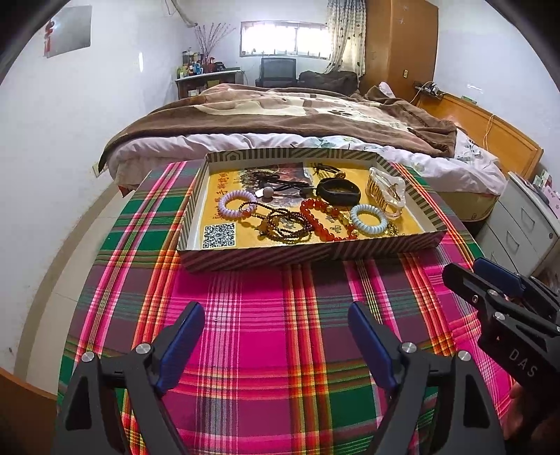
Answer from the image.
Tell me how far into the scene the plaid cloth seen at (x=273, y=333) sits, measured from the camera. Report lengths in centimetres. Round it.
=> 17 centimetres.
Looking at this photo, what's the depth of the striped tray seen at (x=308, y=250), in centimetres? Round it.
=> 20 centimetres.
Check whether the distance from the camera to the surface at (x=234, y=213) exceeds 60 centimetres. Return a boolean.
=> False
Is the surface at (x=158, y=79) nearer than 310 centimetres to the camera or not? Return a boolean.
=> True
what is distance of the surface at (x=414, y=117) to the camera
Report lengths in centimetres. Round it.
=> 111 centimetres.
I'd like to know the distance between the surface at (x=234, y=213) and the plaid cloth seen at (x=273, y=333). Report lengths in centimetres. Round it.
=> 15 centimetres.
